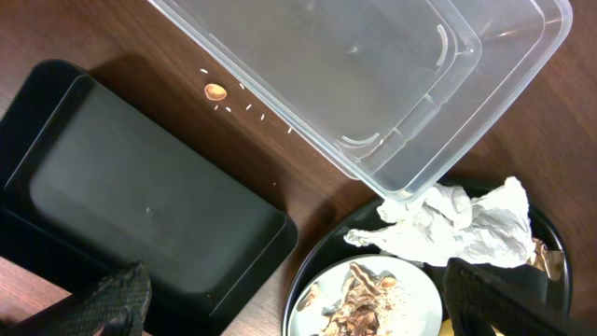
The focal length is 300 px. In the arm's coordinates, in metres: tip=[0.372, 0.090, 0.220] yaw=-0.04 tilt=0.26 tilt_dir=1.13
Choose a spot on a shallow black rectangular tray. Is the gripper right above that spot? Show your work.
Shallow black rectangular tray: at (103, 176)
Spot straight below the gripper: (276, 153)
Error right in the picture: about -0.176 m
Error up in the picture: about -0.022 m
Picture right, in the arm's axes = (cos(yaw), sin(yaw)) = (cos(-0.04), sin(-0.04)) = (0.999, -0.040)
Picture up, in the arm's axes = (-sin(yaw), cos(yaw)) = (0.040, 0.999)
Move = error right * picture right + error up * picture up = -0.176 * (0.999, -0.040) + (-0.022) * (0.040, 0.999) = (-0.177, -0.015) m
New position = tip + move = (0.372, 0.090) + (-0.177, -0.015) = (0.195, 0.075) m
Length of the move = sqrt((-0.177)^2 + (-0.015)^2) = 0.178 m
Lined up (within 0.02 m)? 0.178 >= 0.02, so no
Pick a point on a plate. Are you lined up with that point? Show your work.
Plate: at (422, 302)
Spot straight below the gripper: (276, 153)
Error right in the picture: about 0.174 m
Error up in the picture: about -0.180 m
Picture right, in the arm's axes = (cos(yaw), sin(yaw)) = (cos(-0.04), sin(-0.04)) = (0.999, -0.040)
Picture up, in the arm's axes = (-sin(yaw), cos(yaw)) = (0.040, 0.999)
Move = error right * picture right + error up * picture up = 0.174 * (0.999, -0.040) + (-0.180) * (0.040, 0.999) = (0.167, -0.187) m
New position = tip + move = (0.372, 0.090) + (0.167, -0.187) = (0.539, -0.097) m
Length of the move = sqrt(0.167^2 + (-0.187)^2) = 0.251 m
Lined up (within 0.02 m)? 0.251 >= 0.02, so no
